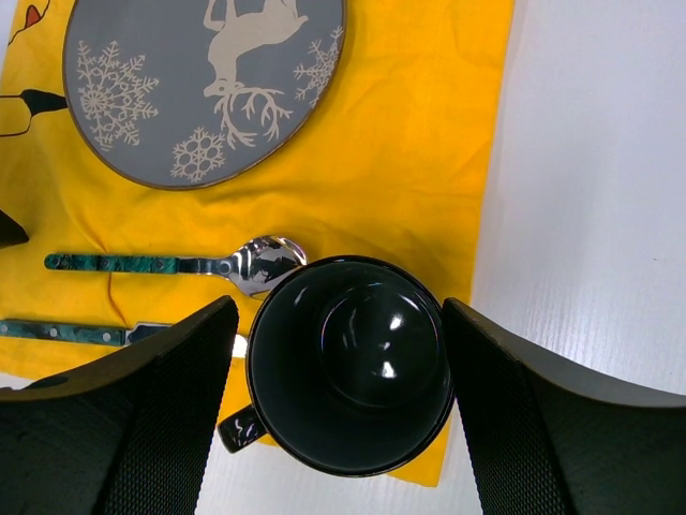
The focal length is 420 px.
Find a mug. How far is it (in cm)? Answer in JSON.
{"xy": [351, 385], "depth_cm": 24.7}
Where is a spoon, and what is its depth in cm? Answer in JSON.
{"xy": [268, 258], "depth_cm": 26.1}
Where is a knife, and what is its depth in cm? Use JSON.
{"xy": [115, 337], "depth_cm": 28.9}
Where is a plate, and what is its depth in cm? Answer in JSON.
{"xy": [187, 91], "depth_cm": 29.3}
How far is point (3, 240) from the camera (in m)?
0.290
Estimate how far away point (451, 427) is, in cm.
24.0
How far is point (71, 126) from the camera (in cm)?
31.2
